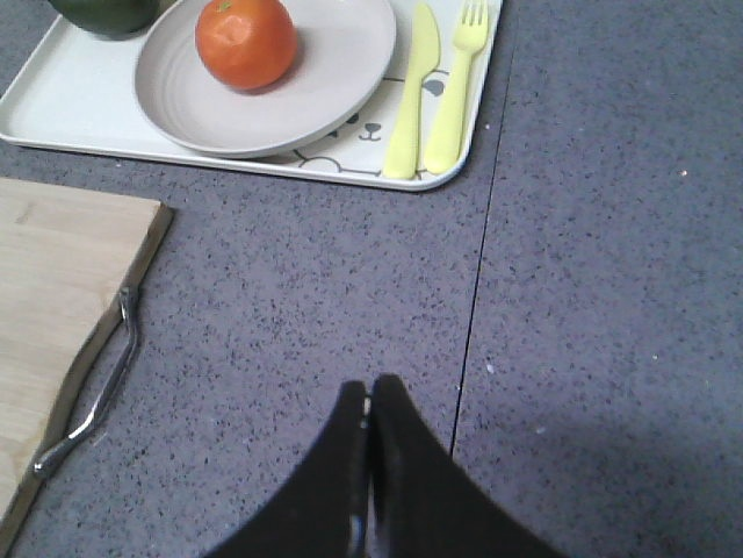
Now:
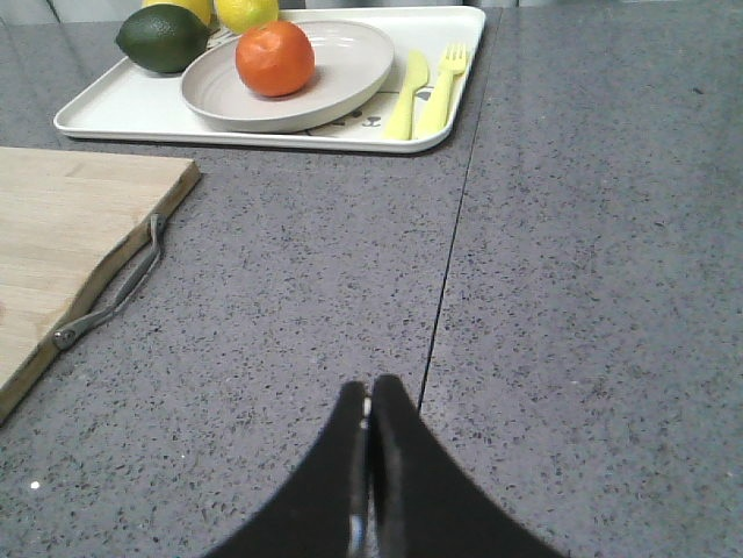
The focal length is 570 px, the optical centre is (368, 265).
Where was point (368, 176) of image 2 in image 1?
[368, 222]
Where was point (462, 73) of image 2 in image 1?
[482, 50]
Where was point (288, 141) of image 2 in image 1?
[272, 169]
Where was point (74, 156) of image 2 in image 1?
[22, 189]
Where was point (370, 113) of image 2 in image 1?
[369, 116]
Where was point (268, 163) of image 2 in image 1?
[251, 195]
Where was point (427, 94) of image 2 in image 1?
[438, 86]
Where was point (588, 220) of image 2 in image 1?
[628, 311]
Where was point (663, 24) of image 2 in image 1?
out of view
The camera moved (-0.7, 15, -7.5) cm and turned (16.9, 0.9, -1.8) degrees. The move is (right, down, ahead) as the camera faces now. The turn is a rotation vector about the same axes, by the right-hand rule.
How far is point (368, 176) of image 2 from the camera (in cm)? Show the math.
In image 1: (368, 222)
Lens distortion: small
With the camera's turn undone = (368, 222) rotated by (-16.9, -0.9, 1.8) degrees = (358, 392)
Parallax in y = 392 - 176 = 216 px
Pixels from centre = 392 - 265 = 127 px
Depth = (focal length * move down - pixels from centre * move ahead) / parallax = (570 * 15 - 127 * (-7.5)) / 216 = (8550 - (-952.5)) / 216 = 9502.5 / 216 = 44.0 cm
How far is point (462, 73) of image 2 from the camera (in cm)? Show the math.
In image 1: (482, 50)
Lens distortion: small
With the camera's turn undone = (482, 50) rotated by (-16.9, -0.9, 1.8) degrees = (470, 231)
Parallax in y = 231 - 73 = 158 px
Pixels from centre = 231 - 265 = -34 px
Depth = (focal length * move down - pixels from centre * move ahead) / parallax = (570 * 15 - (-34) * (-7.5)) / 158 = (8550 - 255) / 158 = 8295 / 158 = 52.5 cm
